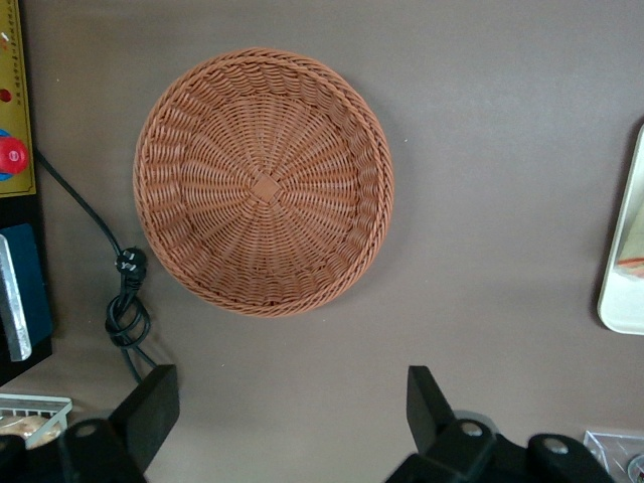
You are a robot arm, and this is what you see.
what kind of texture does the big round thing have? it has a woven wicker texture with strands radiating out from the center.
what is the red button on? the yellow panel
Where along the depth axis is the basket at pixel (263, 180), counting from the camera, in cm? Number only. 46.3
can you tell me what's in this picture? a round brown wicker basket sits on a plain grey surface, with black gripper fingers at the bottom, a bundled black cable and a yellow panel with a red button on the left, and part of a white tray on the right.
